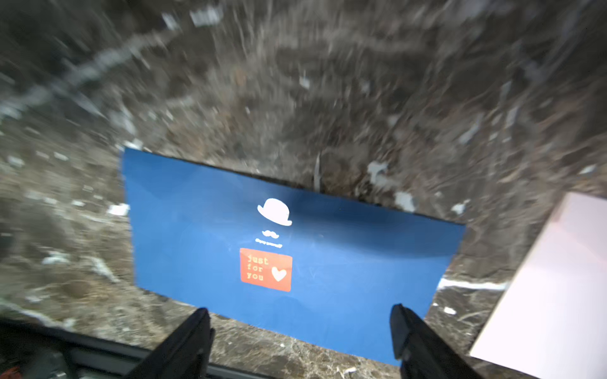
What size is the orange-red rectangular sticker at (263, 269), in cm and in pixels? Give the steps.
Real span ≈ 3.7 cm
Opposite edges: (240, 265), (291, 274)
Apparent span = √((291 - 240)² + (274 - 265)²) = 52 px
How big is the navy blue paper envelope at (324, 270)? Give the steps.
Real span ≈ 21.7 cm
Opposite edges: (131, 226), (433, 296)
Apparent span = √((433 - 131)² + (296 - 226)²) = 310 px
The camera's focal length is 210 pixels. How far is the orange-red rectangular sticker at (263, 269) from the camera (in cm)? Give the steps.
Distance = focal length · real span / apparent span = 210 · 3.7 / 52 = 14.9 cm
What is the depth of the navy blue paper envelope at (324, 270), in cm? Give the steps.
Distance = focal length · real span / apparent span = 210 · 21.7 / 310 = 14.7 cm
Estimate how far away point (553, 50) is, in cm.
9.3
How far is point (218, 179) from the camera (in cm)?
13.7
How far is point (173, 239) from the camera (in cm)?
15.7
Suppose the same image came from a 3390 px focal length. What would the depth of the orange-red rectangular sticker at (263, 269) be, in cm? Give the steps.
Distance = focal length · real span / apparent span = 3390 · 3.7 / 52 = 241.2 cm
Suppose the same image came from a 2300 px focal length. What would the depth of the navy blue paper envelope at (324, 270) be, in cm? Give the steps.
Distance = focal length · real span / apparent span = 2300 · 21.7 / 310 = 161.0 cm
